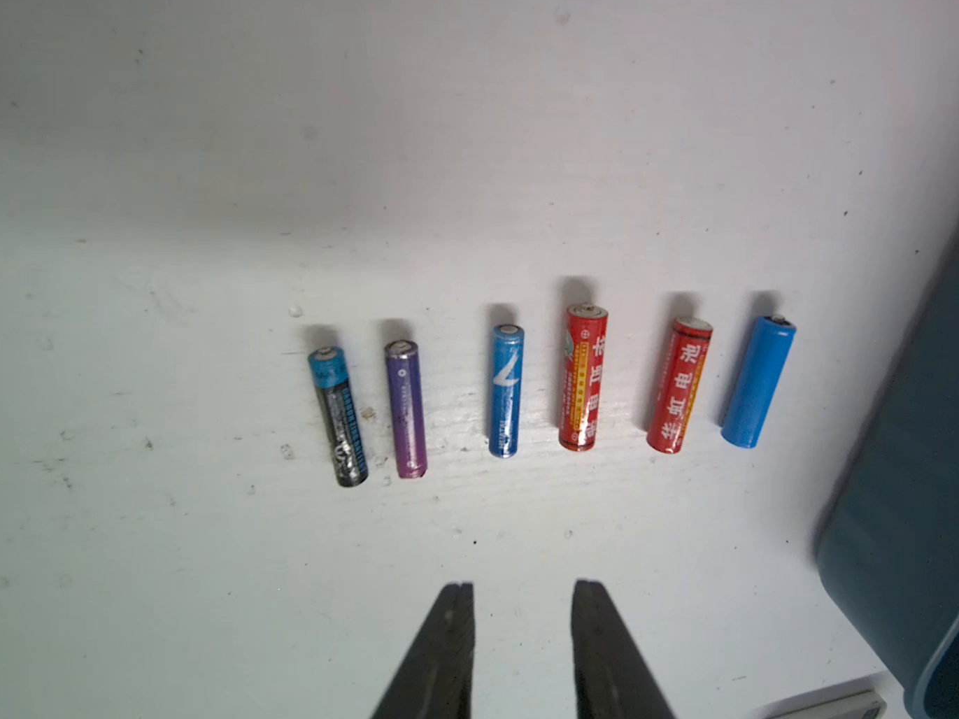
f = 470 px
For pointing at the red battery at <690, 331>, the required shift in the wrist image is up.
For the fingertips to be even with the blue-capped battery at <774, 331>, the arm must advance 91 mm.
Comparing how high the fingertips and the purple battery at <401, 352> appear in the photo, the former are lower.
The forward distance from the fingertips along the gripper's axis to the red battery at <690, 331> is 83 mm.
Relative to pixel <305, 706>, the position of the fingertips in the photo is higher.
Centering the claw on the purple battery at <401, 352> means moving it 38 mm left and 22 mm up.
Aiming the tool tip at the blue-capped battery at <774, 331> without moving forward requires 89 mm right and 13 mm up.
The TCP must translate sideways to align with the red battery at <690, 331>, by 55 mm right.
